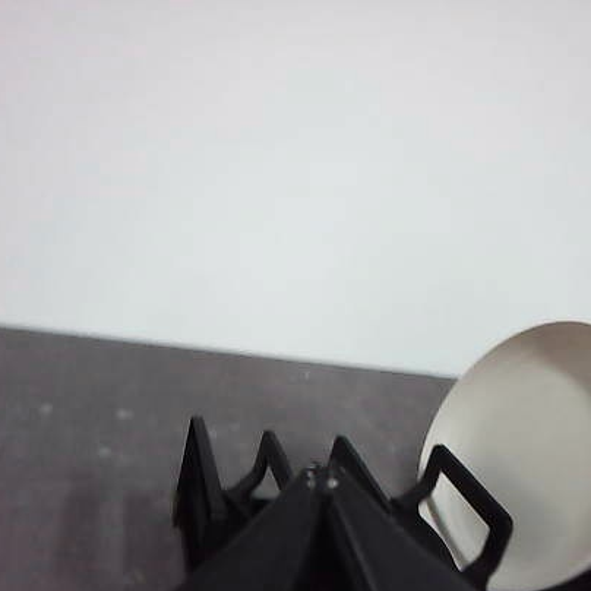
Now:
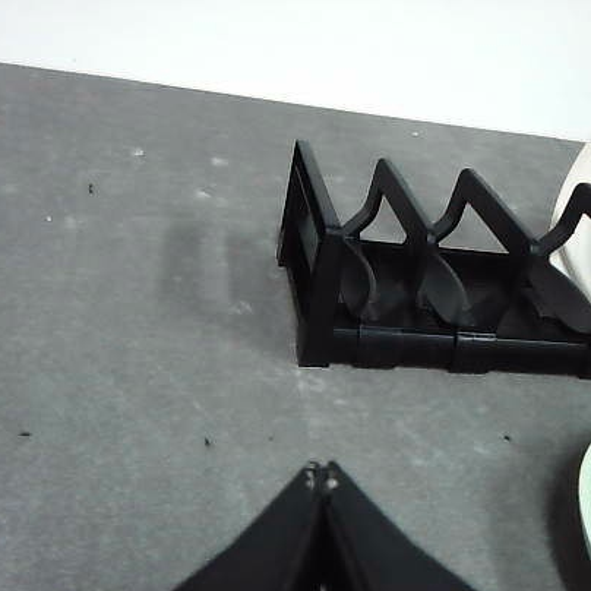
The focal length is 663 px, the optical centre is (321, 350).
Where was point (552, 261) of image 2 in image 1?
[420, 511]
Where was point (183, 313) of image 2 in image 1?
[77, 588]
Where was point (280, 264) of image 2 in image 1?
[174, 525]
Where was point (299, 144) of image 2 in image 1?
[193, 420]
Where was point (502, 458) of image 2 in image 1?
out of view
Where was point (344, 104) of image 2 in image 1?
[243, 348]
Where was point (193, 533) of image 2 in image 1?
out of view
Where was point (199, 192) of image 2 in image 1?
[102, 449]
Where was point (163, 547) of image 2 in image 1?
out of view
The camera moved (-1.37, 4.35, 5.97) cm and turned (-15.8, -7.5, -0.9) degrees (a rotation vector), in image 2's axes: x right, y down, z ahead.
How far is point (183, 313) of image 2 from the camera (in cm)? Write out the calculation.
Same point in image 1: (77, 588)
Lens distortion: small
Corrected for the turn = (77, 588) rotated by (15.8, 7.5, 0.9) degrees = (180, 388)
Parallax in y = 388 - 313 = 75 px
Pixels from centre = 388 - 350 = 38 px
Depth = (focal length * move down - pixels from centre * move ahead) / parallax = (663 * 4.35 - 38 * 5.97) / 75 = (2884.05 - 226.86) / 75 = 2657.19 / 75 = 35.4 cm
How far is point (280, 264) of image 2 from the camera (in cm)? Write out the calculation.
Same point in image 1: (174, 525)
Lens distortion: small
Corrected for the turn = (174, 525) rotated by (15.8, 7.5, 0.9) degrees = (266, 335)
Parallax in y = 335 - 264 = 71 px
Pixels from centre = 335 - 350 = -15 px
Depth = (focal length * move down - pixels from centre * move ahead) / parallax = (663 * 4.35 - (-15) * 5.97) / 71 = (2884.05 - (-89.55)) / 71 = 2973.6 / 71 = 41.9 cm
